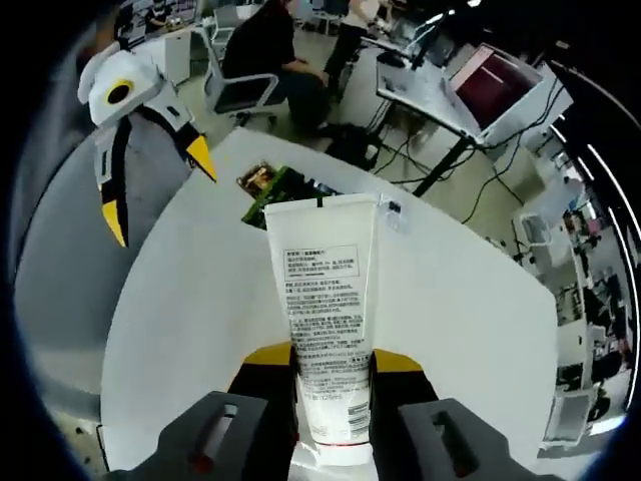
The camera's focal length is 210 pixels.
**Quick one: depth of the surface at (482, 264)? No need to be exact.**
Roughly 36 centimetres

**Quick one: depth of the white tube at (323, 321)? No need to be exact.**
Roughly 10 centimetres

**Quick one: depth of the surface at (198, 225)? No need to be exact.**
Roughly 23 centimetres

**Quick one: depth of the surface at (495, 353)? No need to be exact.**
Roughly 28 centimetres

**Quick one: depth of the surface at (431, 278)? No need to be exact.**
Roughly 30 centimetres

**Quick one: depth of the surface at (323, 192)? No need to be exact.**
Roughly 30 centimetres

